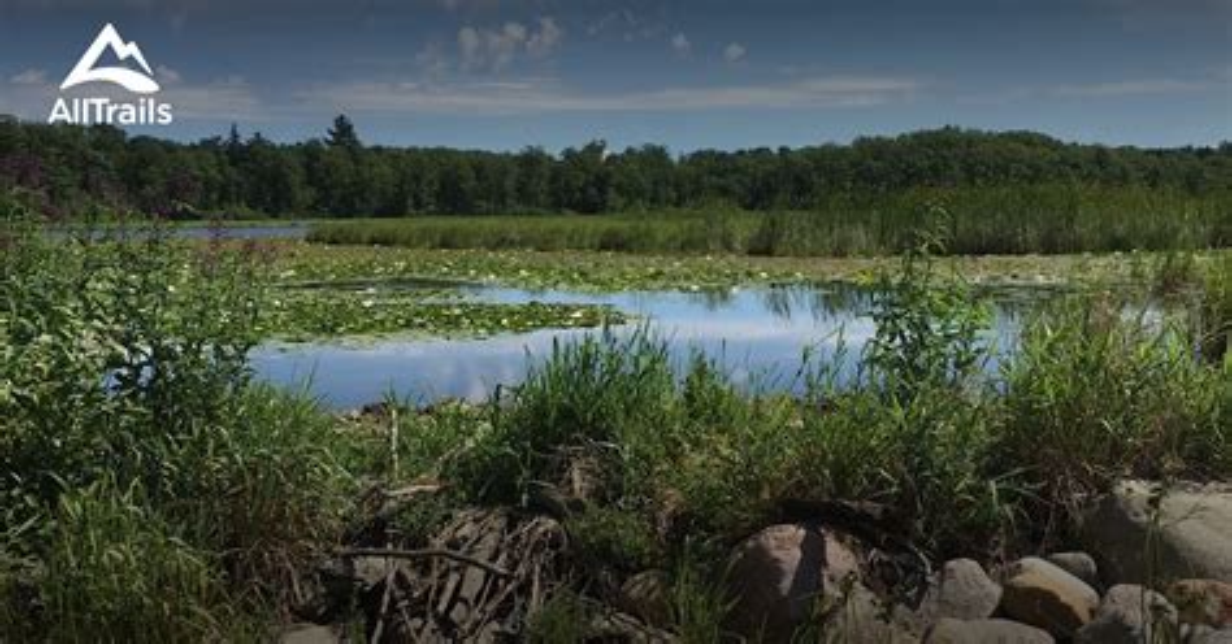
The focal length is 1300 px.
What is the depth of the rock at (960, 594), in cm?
391.2
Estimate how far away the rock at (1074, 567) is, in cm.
406.8
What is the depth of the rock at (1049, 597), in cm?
385.7
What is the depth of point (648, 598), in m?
3.996
